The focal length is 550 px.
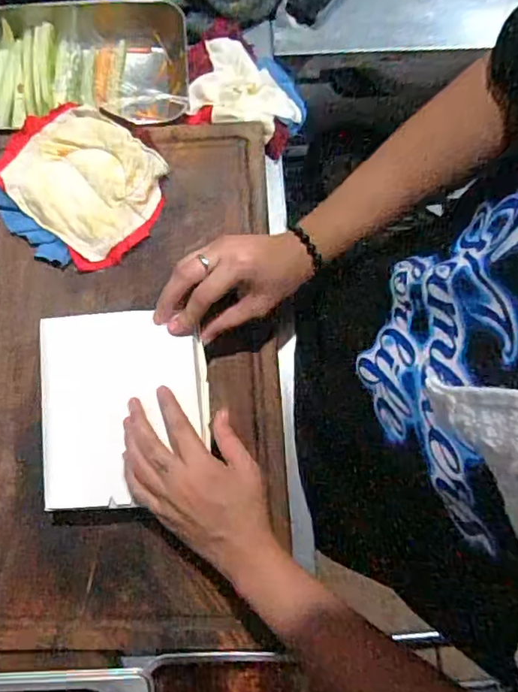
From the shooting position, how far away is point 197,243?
55.3 centimetres

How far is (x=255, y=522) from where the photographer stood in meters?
0.44

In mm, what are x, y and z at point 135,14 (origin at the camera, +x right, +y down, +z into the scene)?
(-142, -363, 593)

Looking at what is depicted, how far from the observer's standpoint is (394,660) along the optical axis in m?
0.40

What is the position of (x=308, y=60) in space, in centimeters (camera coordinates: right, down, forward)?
(4.5, -33.1, 67.4)

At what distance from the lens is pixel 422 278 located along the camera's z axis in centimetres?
37.7

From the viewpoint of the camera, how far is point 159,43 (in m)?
0.62

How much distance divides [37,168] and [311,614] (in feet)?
1.54

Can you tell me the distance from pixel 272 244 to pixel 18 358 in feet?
0.86

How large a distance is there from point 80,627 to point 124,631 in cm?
4.0

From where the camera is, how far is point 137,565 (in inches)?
19.49

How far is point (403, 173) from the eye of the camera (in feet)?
1.55

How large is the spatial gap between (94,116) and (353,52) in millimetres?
319

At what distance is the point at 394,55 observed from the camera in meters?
0.69

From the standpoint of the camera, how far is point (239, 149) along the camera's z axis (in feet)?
1.90

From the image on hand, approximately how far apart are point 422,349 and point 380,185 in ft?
0.59

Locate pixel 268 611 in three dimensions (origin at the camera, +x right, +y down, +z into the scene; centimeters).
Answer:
(0.0, 19.8, 41.8)

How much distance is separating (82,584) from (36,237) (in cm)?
33.8
